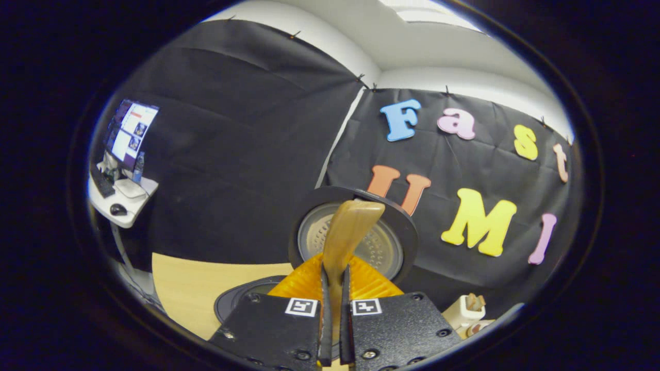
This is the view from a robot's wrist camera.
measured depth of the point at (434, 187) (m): 0.703
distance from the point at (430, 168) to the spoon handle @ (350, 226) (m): 0.819
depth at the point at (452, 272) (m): 0.500
